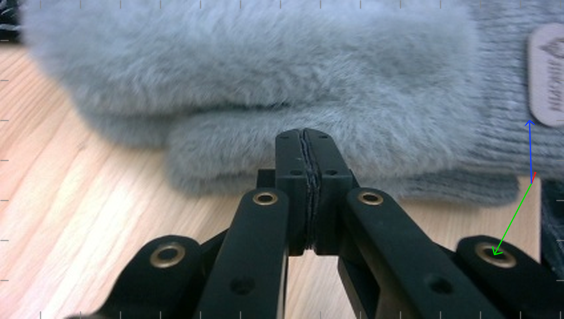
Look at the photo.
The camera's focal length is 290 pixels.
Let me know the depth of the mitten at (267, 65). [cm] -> 11.6 cm
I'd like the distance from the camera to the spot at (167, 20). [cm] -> 11.4 cm
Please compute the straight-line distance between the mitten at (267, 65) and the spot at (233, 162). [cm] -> 4.1 cm
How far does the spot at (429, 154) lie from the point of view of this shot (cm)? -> 12.0 cm
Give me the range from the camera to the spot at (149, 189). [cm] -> 13.7 cm
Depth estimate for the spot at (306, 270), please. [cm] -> 13.2 cm
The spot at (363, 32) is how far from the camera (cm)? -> 11.9 cm
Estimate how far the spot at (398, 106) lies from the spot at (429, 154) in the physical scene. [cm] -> 2.4 cm
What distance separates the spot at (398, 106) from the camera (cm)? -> 12.1 cm
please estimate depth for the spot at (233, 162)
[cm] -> 11.5 cm
